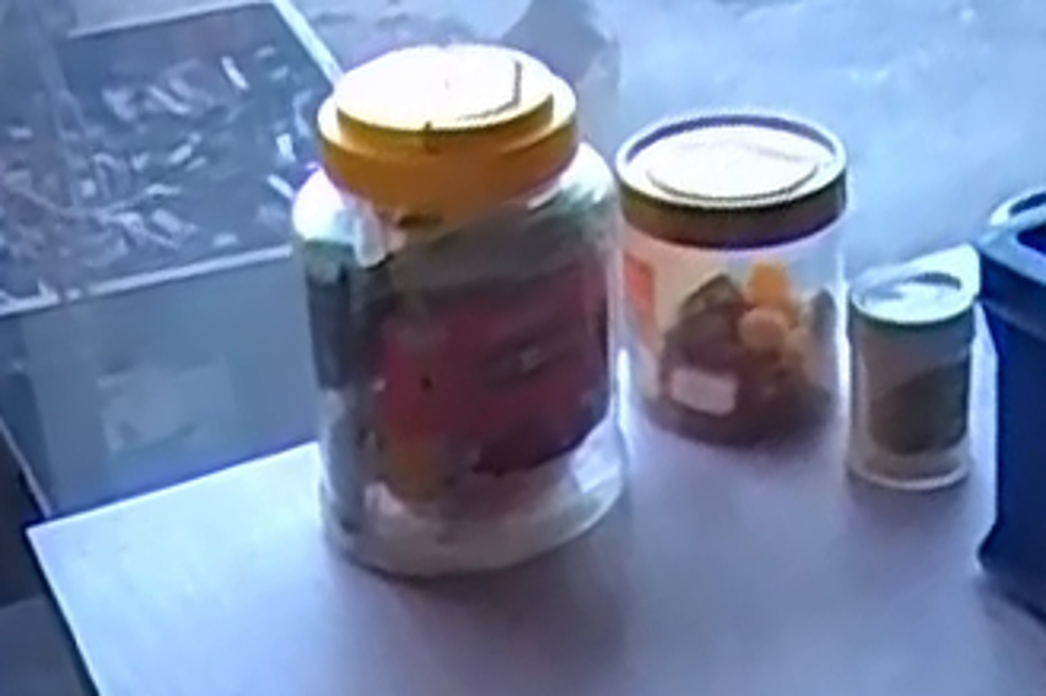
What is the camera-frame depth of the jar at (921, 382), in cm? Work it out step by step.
Edge pixels: (913, 259), (913, 491)
True span across the view ≈ 8.6 cm
Apparent span = 491 - 259 = 232 px
Focal length ≈ 1850 px
Depth = focal length * true span / apparent span = 1850 * 8.6 / 232 = 68.6 cm
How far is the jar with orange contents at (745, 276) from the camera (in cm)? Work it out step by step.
Edge pixels: (731, 109), (731, 443)
True span across the view ≈ 13.2 cm
Apparent span = 443 - 109 = 334 px
Depth = focal length * true span / apparent span = 1850 * 13.2 / 334 = 73.1 cm
